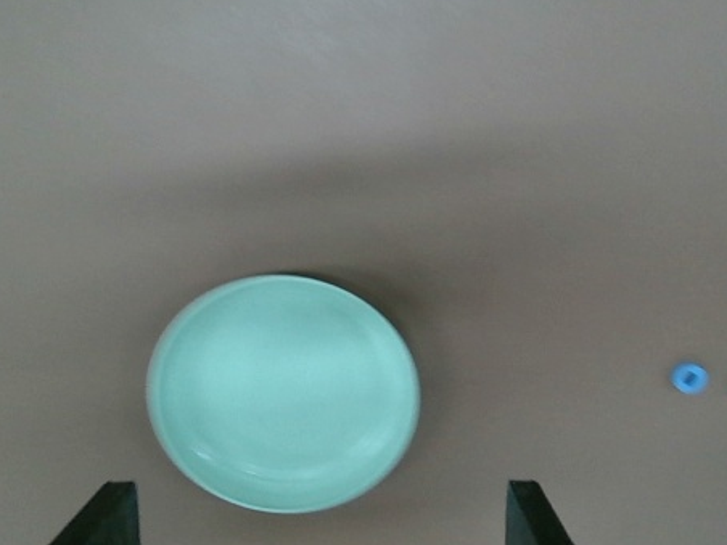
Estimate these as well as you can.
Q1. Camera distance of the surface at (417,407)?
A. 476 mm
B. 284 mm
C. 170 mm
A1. A. 476 mm

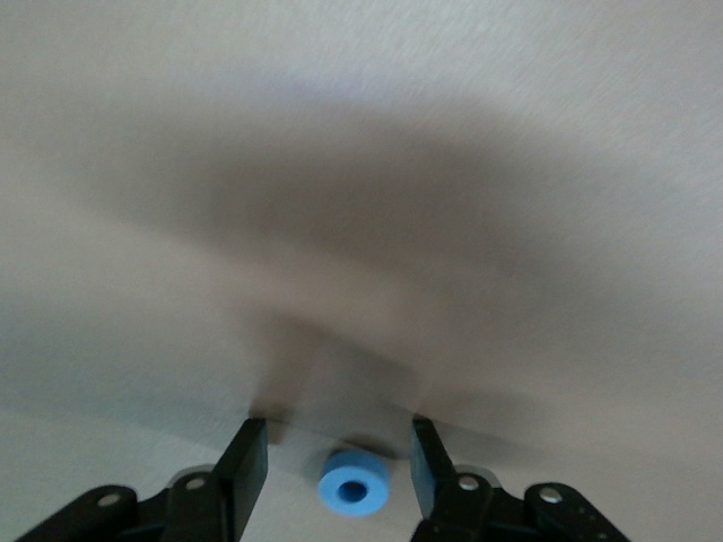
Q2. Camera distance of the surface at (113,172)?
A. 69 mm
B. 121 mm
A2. B. 121 mm

